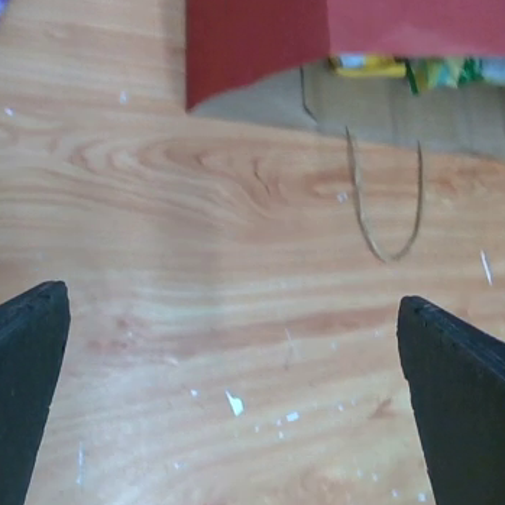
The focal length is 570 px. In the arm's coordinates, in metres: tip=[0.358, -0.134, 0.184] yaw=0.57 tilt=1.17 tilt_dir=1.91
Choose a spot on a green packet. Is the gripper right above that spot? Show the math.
Green packet: at (429, 73)
Where the gripper would land: (76, 327)
Gap right in the picture ~ 0.235 m
Gap up in the picture ~ 0.198 m
Picture right, in the arm's axes = (cos(yaw), sin(yaw)) = (cos(0.57), sin(0.57)) = (0.842, 0.540)
Picture up, in the arm's axes = (-sin(yaw), cos(yaw)) = (-0.540, 0.842)
Move = gap right * picture right + gap up * picture up = 0.235 * (0.842, 0.540) + 0.198 * (-0.540, 0.842) = (0.091, 0.294) m
Target = tip + move = (0.358, -0.134) + (0.091, 0.294) = (0.449, 0.160) m
Distance to move = sqrt(0.091**2 + 0.294**2) = 0.308 m
Lined up (within 0.02 m)? 0.308 >= 0.02, so no
